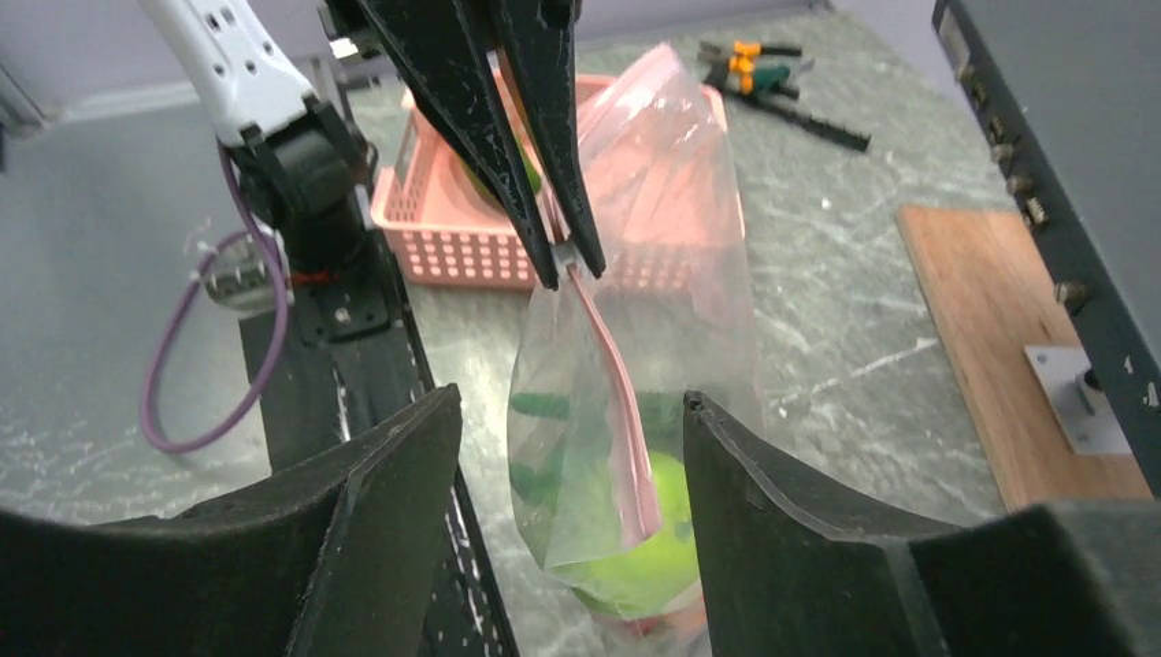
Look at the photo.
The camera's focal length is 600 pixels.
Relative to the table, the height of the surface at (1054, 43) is 26.5 cm.
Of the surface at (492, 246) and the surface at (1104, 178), the surface at (1104, 178) is higher.
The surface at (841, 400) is 0.0 cm above the table.
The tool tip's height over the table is 29.4 cm.
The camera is 42.9 cm above the table.
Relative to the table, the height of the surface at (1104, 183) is 25.6 cm.
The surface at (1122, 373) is 22.6 cm above the table.
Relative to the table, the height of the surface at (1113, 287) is 24.6 cm.
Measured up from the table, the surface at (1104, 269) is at 24.7 cm.
